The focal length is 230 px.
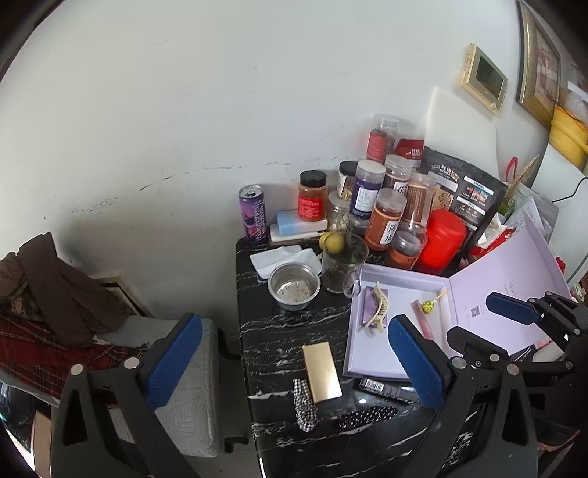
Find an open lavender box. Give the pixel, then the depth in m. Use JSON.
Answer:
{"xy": [382, 360], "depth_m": 0.359}

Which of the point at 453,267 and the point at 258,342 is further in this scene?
the point at 453,267

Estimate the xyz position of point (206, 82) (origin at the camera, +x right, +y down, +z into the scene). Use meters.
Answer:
(-0.163, -0.312, 0.316)

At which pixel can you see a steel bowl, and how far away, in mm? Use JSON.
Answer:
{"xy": [294, 287], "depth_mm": 473}

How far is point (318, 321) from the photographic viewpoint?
422mm

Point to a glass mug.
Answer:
(342, 265)

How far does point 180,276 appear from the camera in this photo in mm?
659

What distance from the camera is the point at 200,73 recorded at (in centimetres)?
29.9

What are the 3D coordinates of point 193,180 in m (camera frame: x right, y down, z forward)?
(-0.223, -0.153, 0.455)

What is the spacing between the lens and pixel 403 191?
409mm

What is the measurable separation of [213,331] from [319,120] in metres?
0.70

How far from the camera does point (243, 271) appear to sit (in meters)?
0.51

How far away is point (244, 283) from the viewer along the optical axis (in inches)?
19.06

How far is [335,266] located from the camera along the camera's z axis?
1.299 ft

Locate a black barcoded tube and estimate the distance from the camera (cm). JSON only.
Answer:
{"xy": [386, 388], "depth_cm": 30.2}

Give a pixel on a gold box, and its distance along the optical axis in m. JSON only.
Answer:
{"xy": [322, 371], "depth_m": 0.321}

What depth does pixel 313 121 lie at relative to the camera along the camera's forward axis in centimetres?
41.6

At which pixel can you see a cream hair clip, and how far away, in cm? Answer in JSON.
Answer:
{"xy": [382, 305], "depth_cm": 40.9}

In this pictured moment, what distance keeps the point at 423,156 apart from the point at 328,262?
36.8cm

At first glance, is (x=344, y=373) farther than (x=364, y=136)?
No

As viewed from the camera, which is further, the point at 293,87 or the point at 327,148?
the point at 327,148

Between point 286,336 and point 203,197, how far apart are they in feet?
1.18

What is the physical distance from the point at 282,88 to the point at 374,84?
7.86 inches
